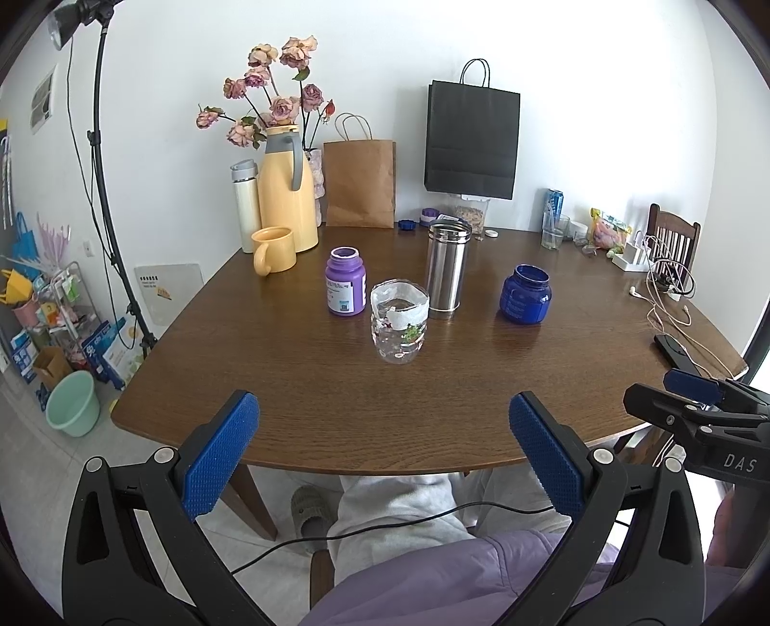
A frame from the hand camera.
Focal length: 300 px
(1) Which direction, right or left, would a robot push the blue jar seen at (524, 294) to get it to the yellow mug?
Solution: Left.
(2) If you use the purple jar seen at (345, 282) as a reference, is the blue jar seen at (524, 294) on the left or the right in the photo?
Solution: Right.
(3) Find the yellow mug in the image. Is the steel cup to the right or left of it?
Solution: Right.
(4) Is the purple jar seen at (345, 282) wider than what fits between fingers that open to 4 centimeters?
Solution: Yes.
